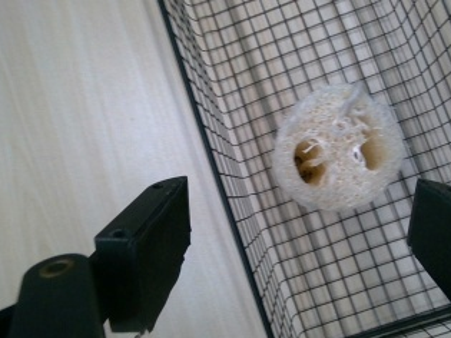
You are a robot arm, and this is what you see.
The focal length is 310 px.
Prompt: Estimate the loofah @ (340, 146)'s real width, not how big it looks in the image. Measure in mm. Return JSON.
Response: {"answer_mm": 59}

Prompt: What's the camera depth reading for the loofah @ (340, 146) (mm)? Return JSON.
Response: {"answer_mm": 149}

